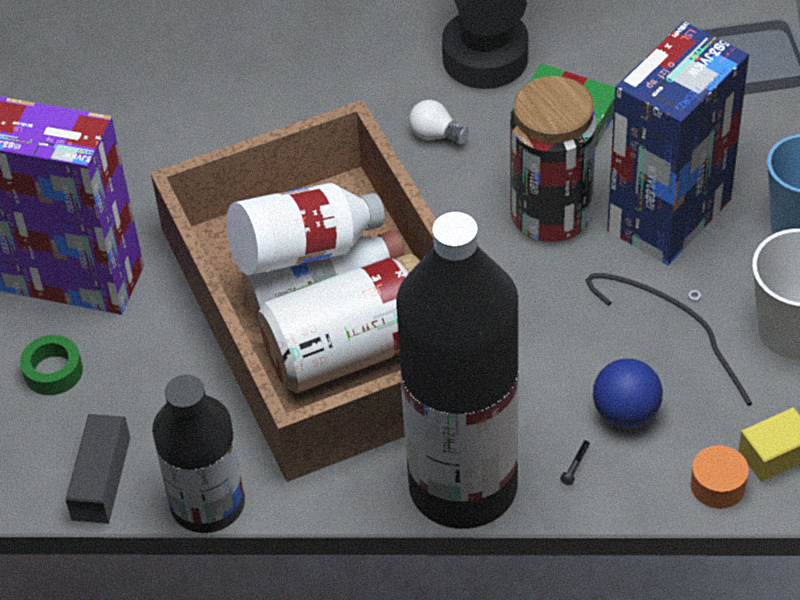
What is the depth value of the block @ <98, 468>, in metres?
approximately 1.64 metres

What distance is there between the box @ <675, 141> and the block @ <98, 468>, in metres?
approximately 0.53 metres

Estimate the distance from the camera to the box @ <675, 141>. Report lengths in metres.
approximately 1.67 metres

